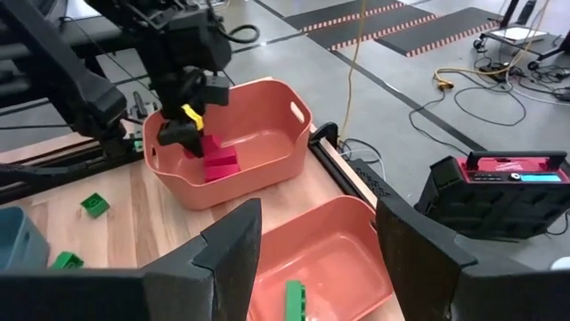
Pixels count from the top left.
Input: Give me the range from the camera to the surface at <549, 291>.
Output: 40 mm
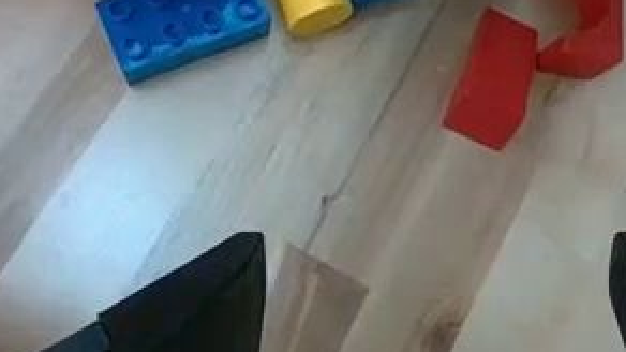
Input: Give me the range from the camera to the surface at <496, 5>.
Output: 328 mm
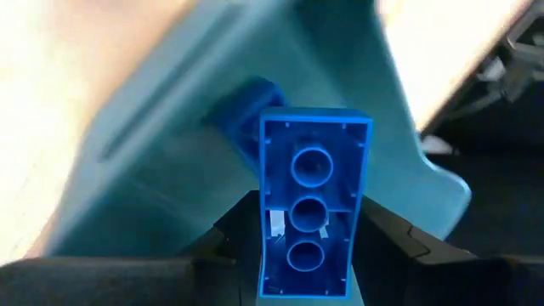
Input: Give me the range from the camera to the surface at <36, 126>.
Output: 101 mm
